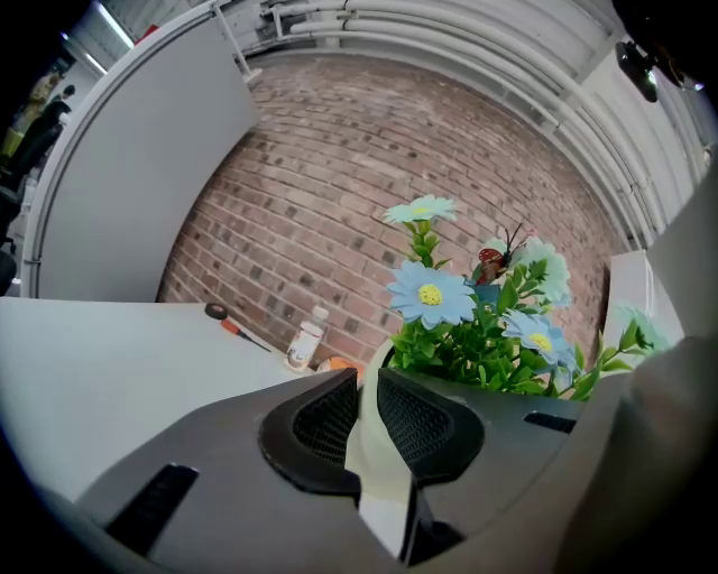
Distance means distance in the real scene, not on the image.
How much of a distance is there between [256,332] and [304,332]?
229mm

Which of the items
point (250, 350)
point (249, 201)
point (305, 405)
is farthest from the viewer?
point (249, 201)

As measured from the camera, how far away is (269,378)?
0.324 m

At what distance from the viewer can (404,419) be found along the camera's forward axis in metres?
0.068

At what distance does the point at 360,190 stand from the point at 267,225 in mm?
339

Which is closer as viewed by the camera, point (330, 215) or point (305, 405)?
point (305, 405)

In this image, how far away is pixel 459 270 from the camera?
1.658 feet

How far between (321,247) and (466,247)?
0.475m

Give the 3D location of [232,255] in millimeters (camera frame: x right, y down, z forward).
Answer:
(-458, -110, 511)

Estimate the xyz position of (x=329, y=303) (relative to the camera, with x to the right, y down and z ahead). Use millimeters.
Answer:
(-99, 52, 500)

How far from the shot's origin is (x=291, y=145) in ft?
1.776

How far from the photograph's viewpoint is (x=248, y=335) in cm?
43.8

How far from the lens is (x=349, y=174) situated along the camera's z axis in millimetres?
528

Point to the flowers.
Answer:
(470, 314)

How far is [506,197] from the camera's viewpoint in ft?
1.709

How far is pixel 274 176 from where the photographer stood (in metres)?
0.531

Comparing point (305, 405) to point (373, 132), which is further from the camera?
point (373, 132)

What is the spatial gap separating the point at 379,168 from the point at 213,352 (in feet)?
2.375
